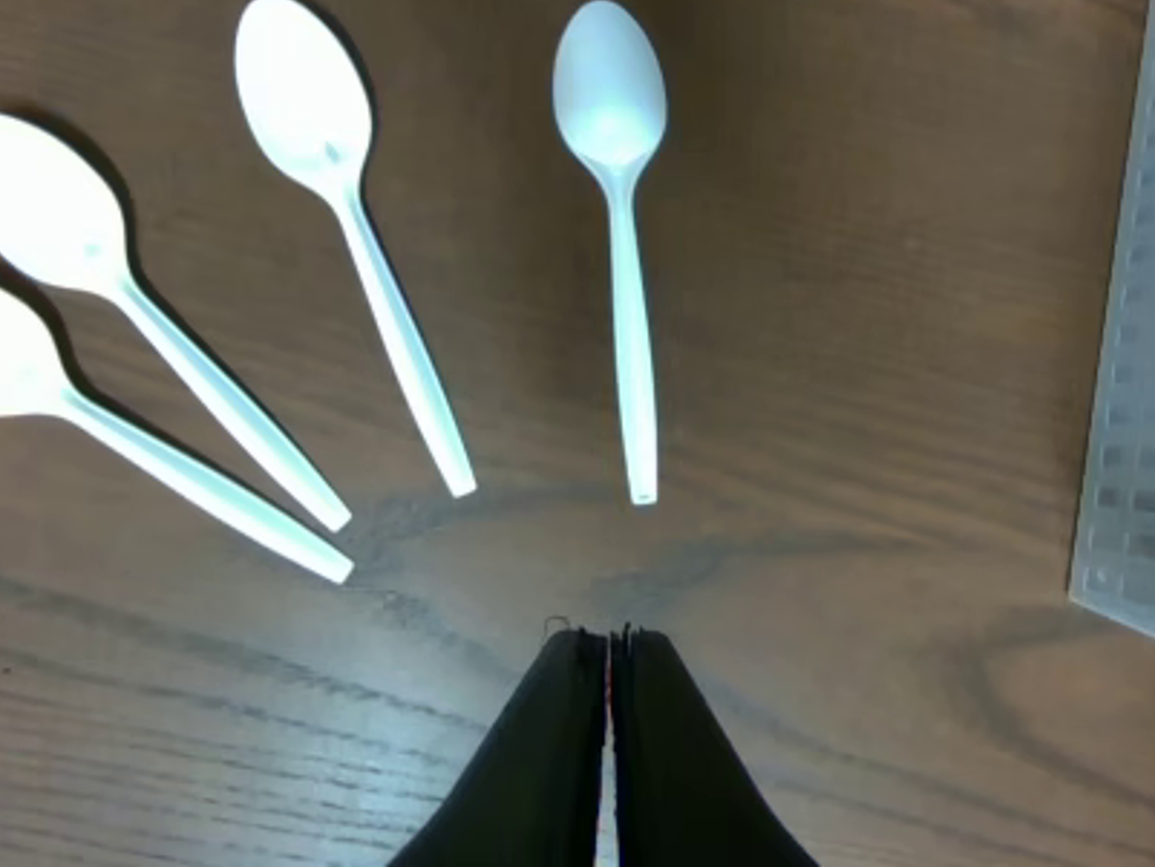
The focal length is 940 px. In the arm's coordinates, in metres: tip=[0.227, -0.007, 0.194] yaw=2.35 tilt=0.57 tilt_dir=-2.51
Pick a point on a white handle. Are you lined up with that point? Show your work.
White handle: pixel (217, 493)
Spot straight below the gripper: (534, 525)
Error right in the image: about -0.099 m
Error up in the image: about 0.009 m
Image right, in the arm's axes = (cos(yaw), sin(yaw)) = (cos(2.35), sin(2.35)) = (-0.703, 0.711)
Image up, in the arm's axes = (-sin(yaw), cos(yaw)) = (-0.711, -0.703)
Move = error right * image right + error up * image up = -0.099 * (-0.703, 0.711) + 0.009 * (-0.711, -0.703) = (0.063, -0.077) m
New position = tip + move = (0.227, -0.007) + (0.063, -0.077) = (0.290, -0.084) m
Distance to move = sqrt(0.063^2 + (-0.077)^2) = 0.099 m
Lined up (within 0.02 m)? 0.099 >= 0.02, so no
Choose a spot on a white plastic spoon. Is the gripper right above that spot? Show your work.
White plastic spoon: pixel (36, 194)
Spot straight below the gripper: (534, 525)
Error right in the image: about -0.158 m
Error up in the image: about 0.102 m
Image right, in the arm's axes = (cos(yaw), sin(yaw)) = (cos(2.35), sin(2.35)) = (-0.703, 0.711)
Image up, in the arm's axes = (-sin(yaw), cos(yaw)) = (-0.711, -0.703)
Move = error right * image right + error up * image up = -0.158 * (-0.703, 0.711) + 0.102 * (-0.711, -0.703) = (0.039, -0.184) m
New position = tip + move = (0.227, -0.007) + (0.039, -0.184) = (0.266, -0.191) m
Distance to move = sqrt(0.039^2 + (-0.184)^2) = 0.188 m
Lined up (within 0.02 m)? 0.188 >= 0.02, so no
